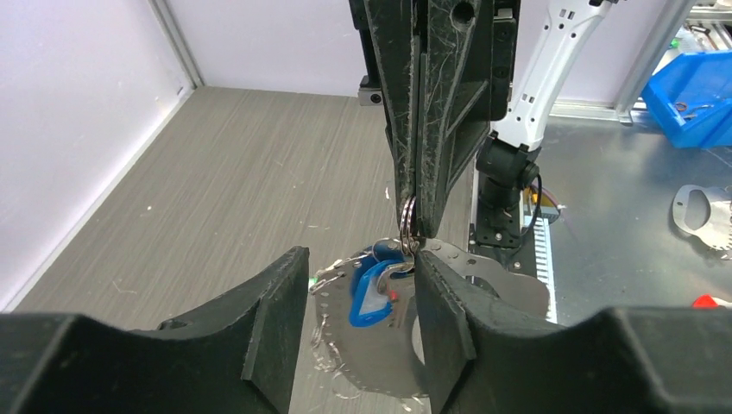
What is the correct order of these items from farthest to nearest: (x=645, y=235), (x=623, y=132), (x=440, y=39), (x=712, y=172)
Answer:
(x=623, y=132) → (x=712, y=172) → (x=645, y=235) → (x=440, y=39)

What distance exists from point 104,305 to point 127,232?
0.14m

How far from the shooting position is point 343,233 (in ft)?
2.12

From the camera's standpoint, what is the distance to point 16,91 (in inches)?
23.41

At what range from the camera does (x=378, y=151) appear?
76.3 cm

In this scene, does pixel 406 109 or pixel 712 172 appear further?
pixel 712 172

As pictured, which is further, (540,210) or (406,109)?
(540,210)

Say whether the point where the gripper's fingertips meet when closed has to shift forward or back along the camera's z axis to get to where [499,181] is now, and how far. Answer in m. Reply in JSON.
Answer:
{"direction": "forward", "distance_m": 0.419}

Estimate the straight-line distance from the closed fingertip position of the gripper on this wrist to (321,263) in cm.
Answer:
47.2

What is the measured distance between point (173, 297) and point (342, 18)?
0.62 metres

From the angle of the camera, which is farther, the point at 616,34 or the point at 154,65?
the point at 154,65

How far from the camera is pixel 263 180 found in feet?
2.41

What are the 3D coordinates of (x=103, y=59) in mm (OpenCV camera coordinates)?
(-518, -297, 727)

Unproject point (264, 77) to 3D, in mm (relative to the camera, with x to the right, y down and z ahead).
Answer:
(-252, -330, 928)

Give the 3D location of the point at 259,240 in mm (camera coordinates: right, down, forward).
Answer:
(-185, 53, 648)

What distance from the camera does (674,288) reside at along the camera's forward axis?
537 mm

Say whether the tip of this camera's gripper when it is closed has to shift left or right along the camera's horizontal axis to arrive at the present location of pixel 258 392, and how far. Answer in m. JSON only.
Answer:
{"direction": "left", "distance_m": 0.021}

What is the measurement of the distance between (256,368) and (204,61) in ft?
3.35

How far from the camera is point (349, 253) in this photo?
619 millimetres

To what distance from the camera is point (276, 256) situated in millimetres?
625

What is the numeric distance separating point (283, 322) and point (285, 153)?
70.9cm

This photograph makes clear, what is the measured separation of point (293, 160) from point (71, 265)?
0.43m

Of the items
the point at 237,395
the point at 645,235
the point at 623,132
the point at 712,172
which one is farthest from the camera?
the point at 623,132

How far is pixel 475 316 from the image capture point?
0.253 ft

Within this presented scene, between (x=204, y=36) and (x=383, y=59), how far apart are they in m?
0.91

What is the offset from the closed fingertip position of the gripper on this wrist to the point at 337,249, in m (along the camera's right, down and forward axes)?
(-0.045, 0.049, 0.475)

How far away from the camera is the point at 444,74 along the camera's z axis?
0.13 m
